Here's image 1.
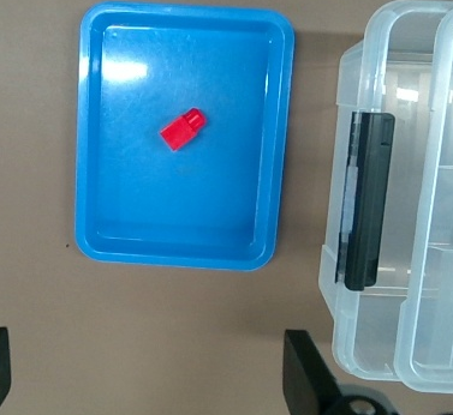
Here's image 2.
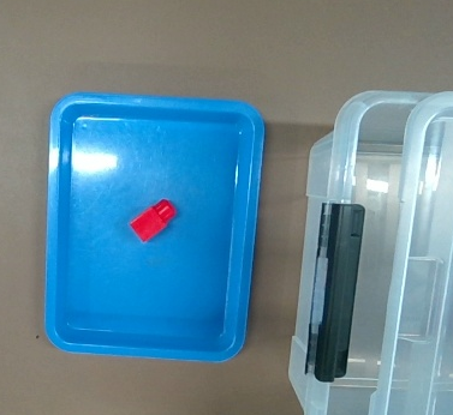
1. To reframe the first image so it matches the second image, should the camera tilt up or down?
Up.
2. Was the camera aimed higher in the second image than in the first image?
Yes.
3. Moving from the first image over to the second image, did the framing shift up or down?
Up.
